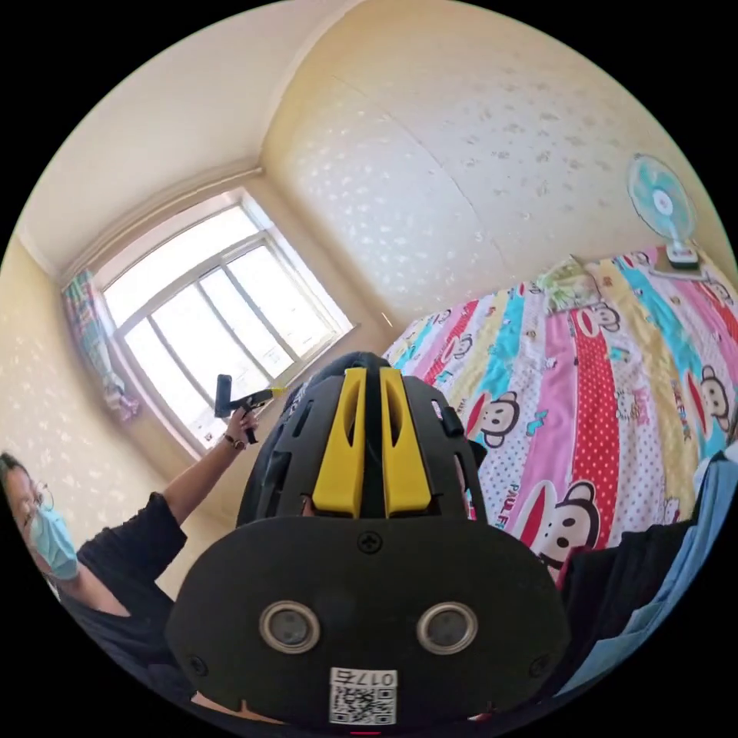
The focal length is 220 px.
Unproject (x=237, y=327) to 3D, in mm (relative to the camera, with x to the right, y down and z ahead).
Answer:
(-1126, -432, 1608)

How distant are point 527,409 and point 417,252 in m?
1.249

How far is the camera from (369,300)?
78.49 inches

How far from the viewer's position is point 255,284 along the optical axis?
174.0 centimetres

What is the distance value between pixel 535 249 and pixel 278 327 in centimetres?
193.7

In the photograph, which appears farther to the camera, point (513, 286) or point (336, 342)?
point (336, 342)

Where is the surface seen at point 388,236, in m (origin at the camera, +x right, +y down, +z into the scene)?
(0.129, -1.008, 1.343)

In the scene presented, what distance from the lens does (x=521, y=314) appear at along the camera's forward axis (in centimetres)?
76.5

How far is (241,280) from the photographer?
65.97 inches

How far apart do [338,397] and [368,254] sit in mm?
1803

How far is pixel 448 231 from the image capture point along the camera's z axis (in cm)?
103.7

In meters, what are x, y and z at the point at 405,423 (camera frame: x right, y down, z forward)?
(0.014, 0.017, 0.084)

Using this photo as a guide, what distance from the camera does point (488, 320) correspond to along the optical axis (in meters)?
0.911

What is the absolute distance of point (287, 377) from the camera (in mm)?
1701

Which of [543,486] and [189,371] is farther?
[189,371]

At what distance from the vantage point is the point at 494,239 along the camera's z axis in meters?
0.892

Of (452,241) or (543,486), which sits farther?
(452,241)

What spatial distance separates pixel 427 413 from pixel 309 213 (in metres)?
2.293

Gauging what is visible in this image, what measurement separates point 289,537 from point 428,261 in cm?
153.8

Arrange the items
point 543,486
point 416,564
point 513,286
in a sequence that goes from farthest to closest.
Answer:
point 513,286, point 543,486, point 416,564

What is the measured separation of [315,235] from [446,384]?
6.403 feet

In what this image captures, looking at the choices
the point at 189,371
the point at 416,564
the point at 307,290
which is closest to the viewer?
the point at 416,564

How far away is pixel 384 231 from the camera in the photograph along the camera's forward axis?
4.372 feet
